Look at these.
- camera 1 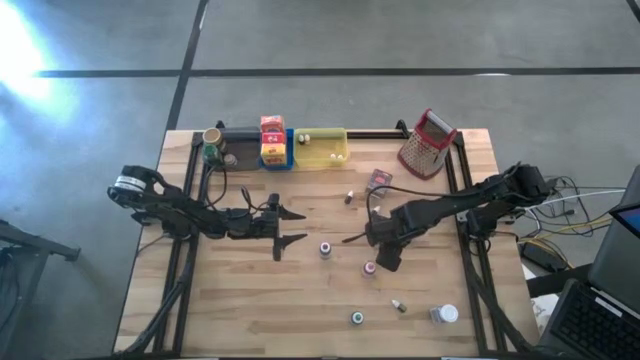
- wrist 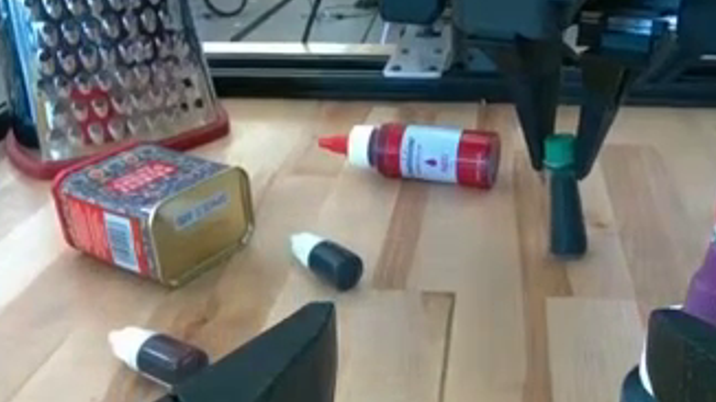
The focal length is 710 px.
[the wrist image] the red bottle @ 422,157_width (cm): 3.5
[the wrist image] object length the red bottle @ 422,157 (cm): 12.3
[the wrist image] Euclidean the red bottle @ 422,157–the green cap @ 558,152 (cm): 11.5
